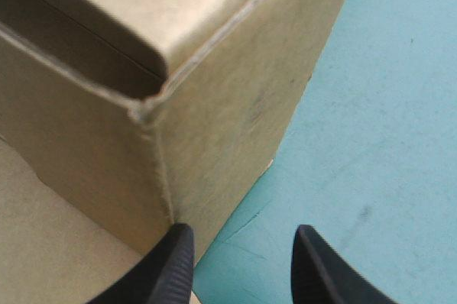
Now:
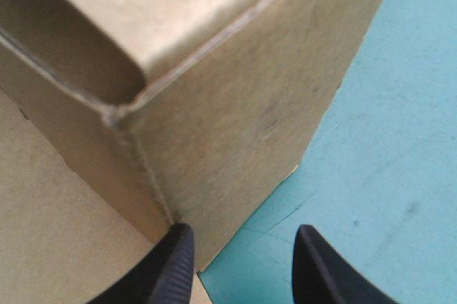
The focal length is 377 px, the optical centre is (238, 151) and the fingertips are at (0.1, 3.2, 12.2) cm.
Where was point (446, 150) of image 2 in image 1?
[397, 155]
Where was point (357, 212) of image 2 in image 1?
[312, 217]
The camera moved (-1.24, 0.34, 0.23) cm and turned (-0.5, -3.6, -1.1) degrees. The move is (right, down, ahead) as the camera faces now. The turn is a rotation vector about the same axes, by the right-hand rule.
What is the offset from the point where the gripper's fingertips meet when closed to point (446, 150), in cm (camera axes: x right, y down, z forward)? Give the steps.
Same point in image 1: (397, 155)
Lens distortion: small
Corrected for the turn = (397, 155) rotated by (0.5, 3.6, 1.1) degrees = (426, 155)
Disparity in x = 426 - 446 = -20 px
Pixels from centre = 426 - 238 = 188 px
Depth = (focal length · move right - pixels from centre · move ahead) / disparity = (377 · (-1.24) - 188 · 0.23) / (-20) = (-467.48 - 43.24) / (-20) = -510.72 / (-20) = 25.5 cm
Right of the camera ≈ 13.9 cm
Down from the camera ≈ -0.1 cm
Offset = (right, down, depth) - fingertips = (13.9, -0.1, 25.5) - (0.1, 3.2, 12.2) = (13.8, -3.3, 13.3) cm
Is that point where the fingertips would close? no
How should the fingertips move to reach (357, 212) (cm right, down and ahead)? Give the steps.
Same point in image 1: (312, 217)
Lens distortion: small
Corrected for the turn = (312, 217) rotated by (0.5, 3.6, 1.1) degrees = (336, 216)
Disparity in x = 336 - 357 = -21 px
Pixels from centre = 336 - 238 = 98 px
Depth = (focal length · move right - pixels from centre · move ahead) / disparity = (377 · (-1.24) - 98 · 0.23) / (-21) = (-467.48 - 22.54) / (-21) = -490.02 / (-21) = 23.3 cm
Right of the camera = (x - centre x) · depth / focal length = (357 - 238) · 23.3 / 377 = 7.4 cm
Down from the camera = (y - centre y) · depth / focal length = (212 - 151) · 23.3 / 377 = 3.8 cm
Offset = (right, down, depth) - fingertips = (7.4, 3.8, 23.3) - (0.1, 3.2, 12.2) = (7.3, 0.6, 11.1) cm
Is that point where the fingertips would close? no
